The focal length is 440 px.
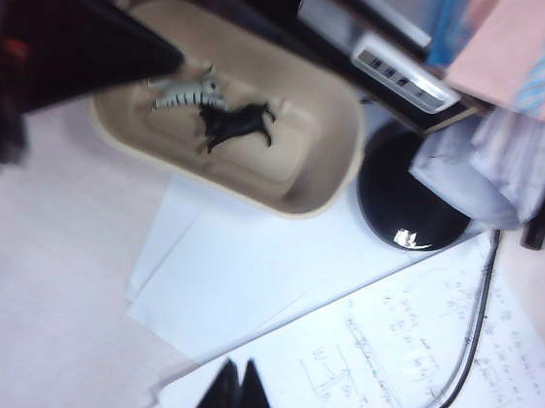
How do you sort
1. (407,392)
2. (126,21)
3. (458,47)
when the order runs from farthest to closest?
(407,392), (458,47), (126,21)

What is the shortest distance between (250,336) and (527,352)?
246 millimetres

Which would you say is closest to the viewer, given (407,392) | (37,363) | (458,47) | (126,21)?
(126,21)

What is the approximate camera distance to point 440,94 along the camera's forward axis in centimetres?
29.2

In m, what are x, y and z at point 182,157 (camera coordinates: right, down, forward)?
(-0.069, -0.036, 0.342)

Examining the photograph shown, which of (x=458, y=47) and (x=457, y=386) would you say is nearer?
(x=458, y=47)

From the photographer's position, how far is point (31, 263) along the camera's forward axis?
31.8 cm

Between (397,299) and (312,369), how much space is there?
0.295 ft

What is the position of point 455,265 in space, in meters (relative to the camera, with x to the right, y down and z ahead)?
(0.158, 0.053, 0.381)

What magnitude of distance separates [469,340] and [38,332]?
0.34 m

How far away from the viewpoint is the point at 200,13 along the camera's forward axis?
31.1 cm

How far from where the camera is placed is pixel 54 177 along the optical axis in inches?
12.85

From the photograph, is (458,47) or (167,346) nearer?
(458,47)

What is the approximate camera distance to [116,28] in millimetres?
193

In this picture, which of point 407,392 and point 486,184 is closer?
point 486,184

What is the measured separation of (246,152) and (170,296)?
0.409 feet

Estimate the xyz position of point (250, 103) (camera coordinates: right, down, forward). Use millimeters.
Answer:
(-18, -81, 357)

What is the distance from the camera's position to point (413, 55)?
0.27 m

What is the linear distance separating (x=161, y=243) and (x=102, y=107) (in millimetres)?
106

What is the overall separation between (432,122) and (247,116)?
0.460 feet

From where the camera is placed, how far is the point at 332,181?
1.071ft

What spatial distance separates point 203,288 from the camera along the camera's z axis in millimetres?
339

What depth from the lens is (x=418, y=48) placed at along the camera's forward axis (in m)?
0.27
